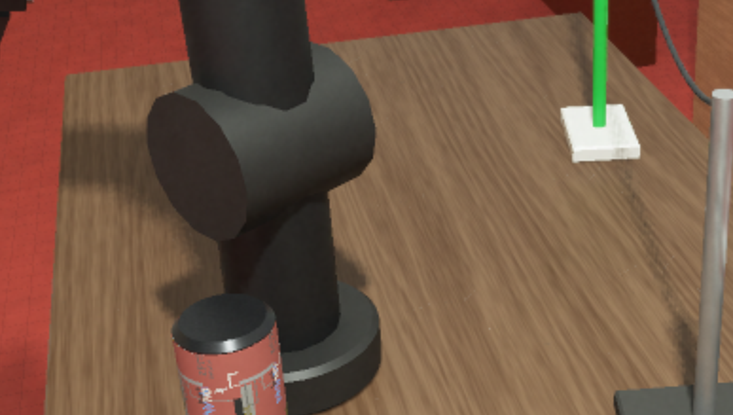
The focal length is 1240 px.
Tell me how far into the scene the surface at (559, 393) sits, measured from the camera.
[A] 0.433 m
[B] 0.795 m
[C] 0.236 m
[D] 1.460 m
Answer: B
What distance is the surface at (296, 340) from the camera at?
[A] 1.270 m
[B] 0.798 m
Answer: B
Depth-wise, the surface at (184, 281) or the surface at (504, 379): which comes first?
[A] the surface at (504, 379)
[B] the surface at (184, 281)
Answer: A
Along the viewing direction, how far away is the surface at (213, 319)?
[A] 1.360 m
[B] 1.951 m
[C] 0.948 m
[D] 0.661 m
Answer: D
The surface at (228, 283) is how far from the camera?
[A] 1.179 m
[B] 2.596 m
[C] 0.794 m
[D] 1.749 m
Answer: C
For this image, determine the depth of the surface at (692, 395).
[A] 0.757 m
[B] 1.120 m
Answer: A
